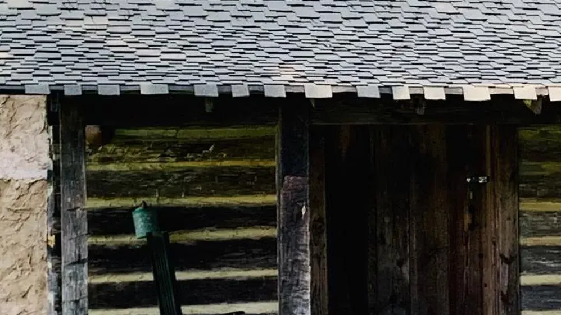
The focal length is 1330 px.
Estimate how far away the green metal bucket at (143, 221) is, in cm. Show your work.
Edge pixels: (145, 203), (145, 239)
Real span ~ 27.0 cm
Apparent span = 239 - 203 = 36 px
Depth = focal length * real span / apparent span = 1330 * 27.0 / 36 = 997.5 cm
